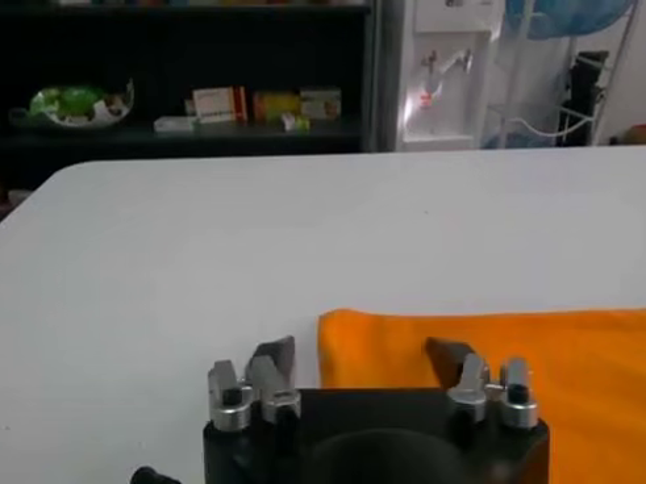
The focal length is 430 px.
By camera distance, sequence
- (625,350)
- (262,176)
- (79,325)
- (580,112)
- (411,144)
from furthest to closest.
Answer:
(580,112) > (411,144) > (262,176) > (79,325) > (625,350)

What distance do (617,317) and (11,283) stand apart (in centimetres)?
37.0

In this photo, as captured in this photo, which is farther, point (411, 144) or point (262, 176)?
point (411, 144)

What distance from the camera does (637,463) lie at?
0.556ft

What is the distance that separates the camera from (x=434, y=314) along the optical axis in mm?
245

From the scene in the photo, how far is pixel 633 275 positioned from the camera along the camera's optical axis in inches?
10.60

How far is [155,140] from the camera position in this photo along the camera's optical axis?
4.752ft

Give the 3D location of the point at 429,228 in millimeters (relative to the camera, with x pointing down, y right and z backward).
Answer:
(-10, 80, -323)

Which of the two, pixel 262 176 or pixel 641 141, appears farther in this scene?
pixel 641 141

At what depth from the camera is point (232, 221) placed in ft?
1.106

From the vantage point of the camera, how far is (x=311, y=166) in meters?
0.418

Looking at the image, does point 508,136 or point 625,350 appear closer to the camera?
point 625,350

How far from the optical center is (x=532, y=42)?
1594 millimetres

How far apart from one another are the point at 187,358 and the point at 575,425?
0.615 ft

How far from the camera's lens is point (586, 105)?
5.168 feet

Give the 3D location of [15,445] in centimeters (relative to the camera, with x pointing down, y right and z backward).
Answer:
(8.7, -13.2, -18.8)

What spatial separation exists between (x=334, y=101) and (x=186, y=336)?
4.764 ft

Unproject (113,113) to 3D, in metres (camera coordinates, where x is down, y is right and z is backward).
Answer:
(-0.429, -0.701, -1.473)

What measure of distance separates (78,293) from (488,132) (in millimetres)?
1604

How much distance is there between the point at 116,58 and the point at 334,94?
0.783m

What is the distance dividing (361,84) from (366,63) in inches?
3.45

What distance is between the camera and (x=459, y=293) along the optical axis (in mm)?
260

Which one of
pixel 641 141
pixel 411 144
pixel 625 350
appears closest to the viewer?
pixel 625 350
